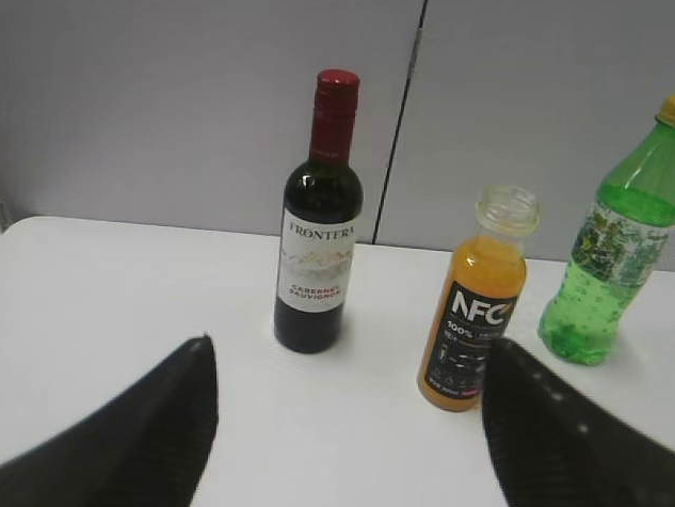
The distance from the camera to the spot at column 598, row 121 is 53.6 cm.
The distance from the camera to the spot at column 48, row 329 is 46.9 cm.
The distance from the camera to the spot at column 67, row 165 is 57.6 cm.
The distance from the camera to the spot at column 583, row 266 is 43.1 cm.
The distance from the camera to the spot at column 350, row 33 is 48.8 cm.
